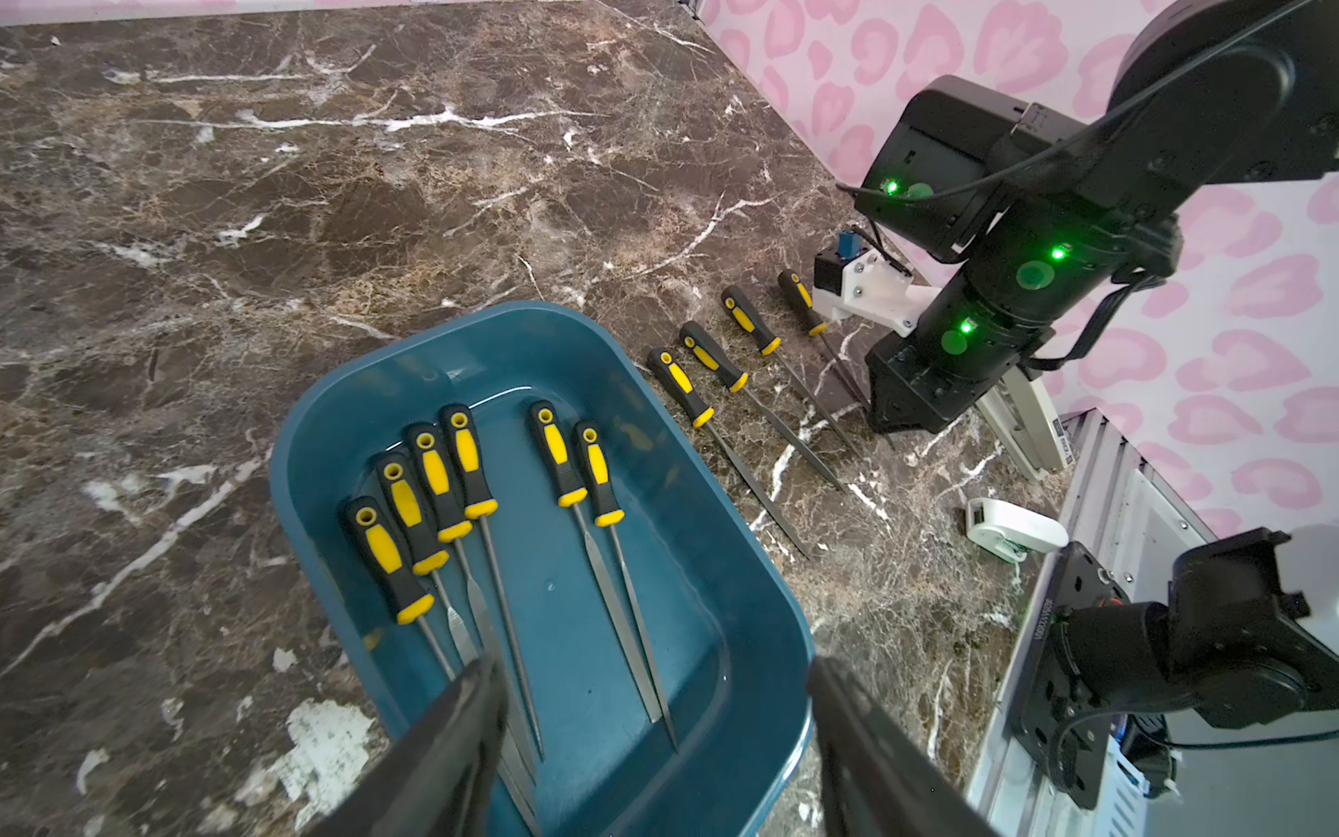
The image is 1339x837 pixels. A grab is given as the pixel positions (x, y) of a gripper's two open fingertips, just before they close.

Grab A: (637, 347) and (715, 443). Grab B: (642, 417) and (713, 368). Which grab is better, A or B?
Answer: A

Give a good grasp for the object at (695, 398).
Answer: [[644, 350], [716, 432]]

